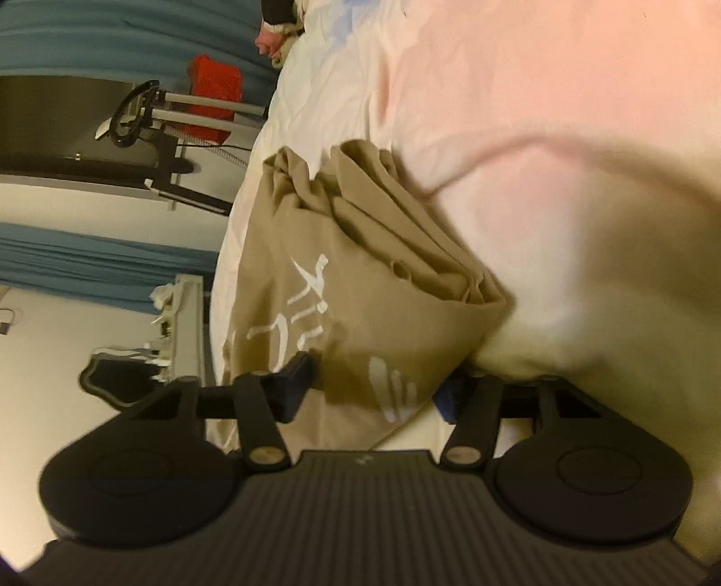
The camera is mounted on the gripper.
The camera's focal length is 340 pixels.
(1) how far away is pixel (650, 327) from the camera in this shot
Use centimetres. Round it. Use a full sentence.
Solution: Pixel (650, 327) appears at a camera distance of 7 centimetres.
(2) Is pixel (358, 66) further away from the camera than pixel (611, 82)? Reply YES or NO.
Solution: YES.
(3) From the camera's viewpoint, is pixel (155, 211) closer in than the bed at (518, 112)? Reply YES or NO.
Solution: NO.
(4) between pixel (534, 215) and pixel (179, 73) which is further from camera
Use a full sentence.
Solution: Of pixel (534, 215) and pixel (179, 73), the one with the larger depth is pixel (179, 73).
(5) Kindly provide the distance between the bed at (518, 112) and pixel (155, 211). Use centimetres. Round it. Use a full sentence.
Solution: A string stretched from the bed at (518, 112) to pixel (155, 211) would measure 193 centimetres.
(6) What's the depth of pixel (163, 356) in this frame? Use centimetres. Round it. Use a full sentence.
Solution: Pixel (163, 356) sits 151 centimetres from the camera.
